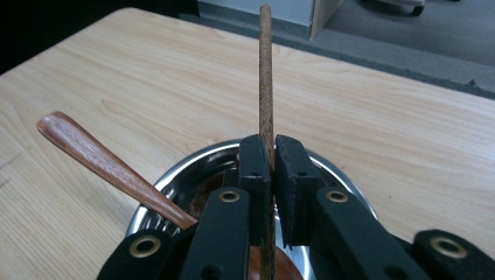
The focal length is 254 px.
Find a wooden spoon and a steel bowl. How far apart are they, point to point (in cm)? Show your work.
Wooden spoon: at (105, 160), depth ≈ 14.4 cm
Steel bowl: at (333, 172), depth ≈ 14.8 cm
Offset in the image plane ≈ 13.1 cm
Depth offset = 14.8 - 14.4 = 0.4 cm
Total distance = sqrt(offset in the image plane^2 + depth offset^2) = sqrt(13.1^2 + 0.4^2) = 13.1 cm
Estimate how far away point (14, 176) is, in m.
0.225
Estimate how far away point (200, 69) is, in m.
0.307
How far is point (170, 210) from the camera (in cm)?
14.3
